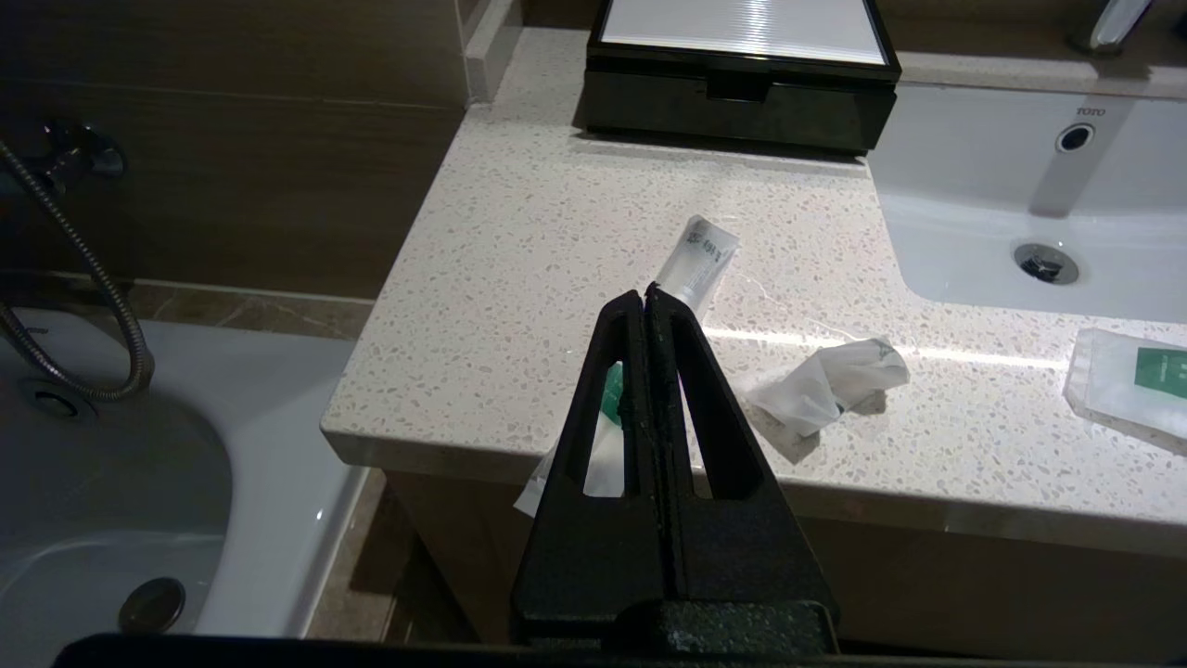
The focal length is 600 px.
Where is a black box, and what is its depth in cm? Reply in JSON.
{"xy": [743, 64], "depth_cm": 40.6}
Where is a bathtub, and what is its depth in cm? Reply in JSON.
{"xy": [111, 520], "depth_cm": 87.7}
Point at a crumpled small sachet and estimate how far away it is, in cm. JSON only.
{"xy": [825, 389], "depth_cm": 28.5}
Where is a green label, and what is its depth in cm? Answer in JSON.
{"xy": [1163, 371], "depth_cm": 29.7}
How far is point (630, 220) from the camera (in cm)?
39.9
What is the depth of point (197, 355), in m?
0.62
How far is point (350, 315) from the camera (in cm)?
68.9
